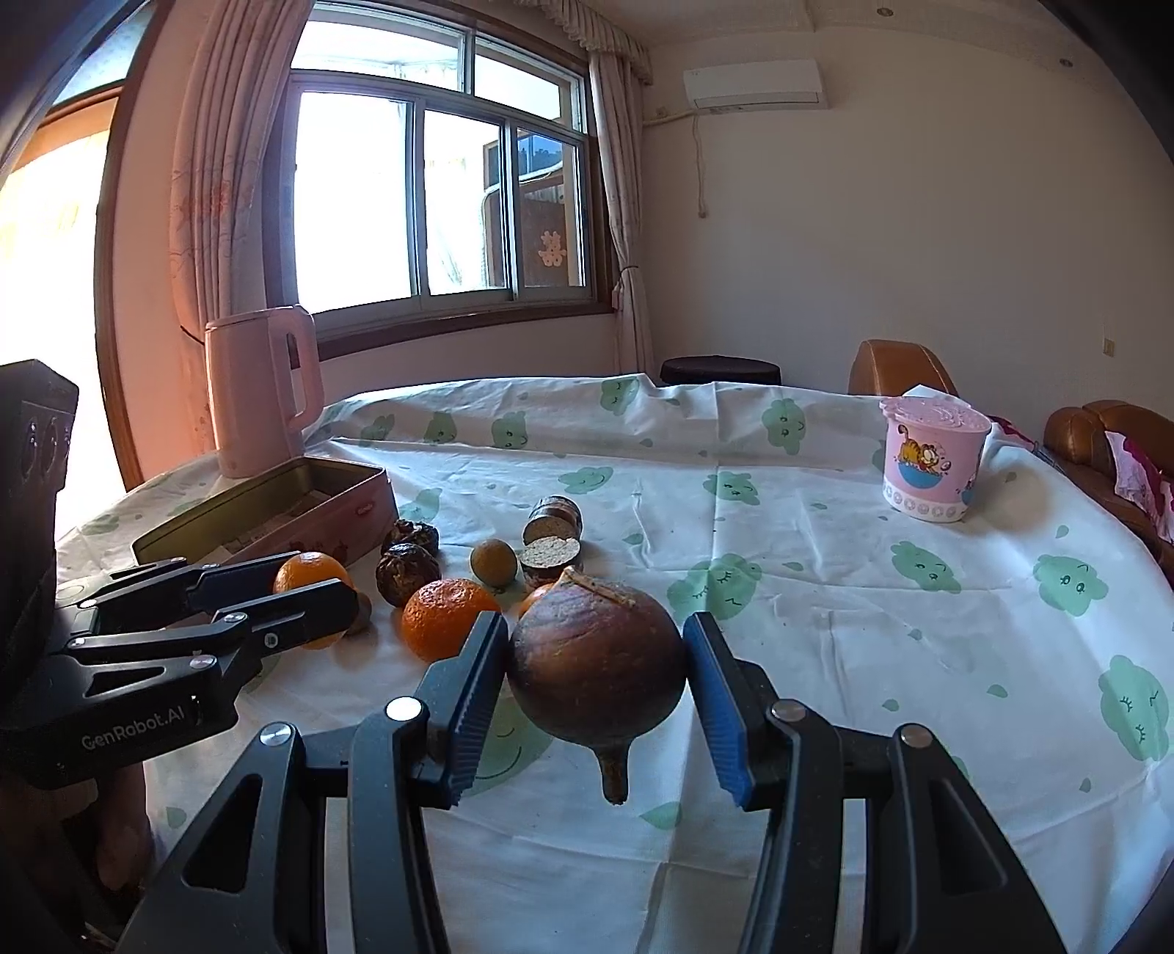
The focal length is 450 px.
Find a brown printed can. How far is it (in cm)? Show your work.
Pixel: (556, 514)
Endpoints: (527, 521), (580, 516)
Size in the image = √((580 − 527)² + (521 − 516)²) = 53 px
Actual size ≈ 3.2 cm
Distance = focal length × actual size / size in the image = 450 × 3.2 / 53 = 27.2 cm
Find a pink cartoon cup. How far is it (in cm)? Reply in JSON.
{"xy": [935, 439], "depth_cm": 26.3}
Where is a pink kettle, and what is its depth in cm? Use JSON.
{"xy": [258, 422], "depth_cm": 45.8}
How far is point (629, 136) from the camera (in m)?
1.871
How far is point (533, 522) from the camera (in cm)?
26.6
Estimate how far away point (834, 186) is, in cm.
165.8
